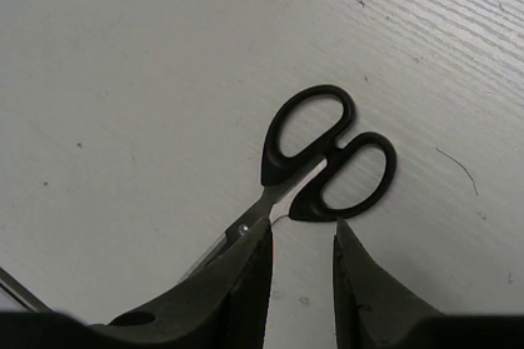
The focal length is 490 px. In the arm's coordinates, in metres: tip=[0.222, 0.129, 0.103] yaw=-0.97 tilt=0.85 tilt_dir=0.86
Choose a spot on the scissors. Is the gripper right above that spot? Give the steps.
Scissors: pixel (313, 168)
Going straight down, the gripper lands at: (362, 196)
Offset right in the image ≈ -0.024 m
Offset up in the image ≈ 0.013 m
Image right, in the arm's axes = (cos(yaw), sin(yaw)) = (cos(-0.97), sin(-0.97)) = (0.565, -0.825)
Image up, in the arm's axes = (-sin(yaw), cos(yaw)) = (0.825, 0.565)
Move = offset right × image right + offset up × image up = -0.024 × (0.565, -0.825) + 0.013 × (0.825, 0.565) = (-0.003, 0.027) m
Target = tip + move = (0.222, 0.129) + (-0.003, 0.027) = (0.219, 0.156) m
Length of the move = √((-0.003)² + 0.027²) = 0.027 m
Lined up (within 0.02 m)? 0.027 ≥ 0.02, so no
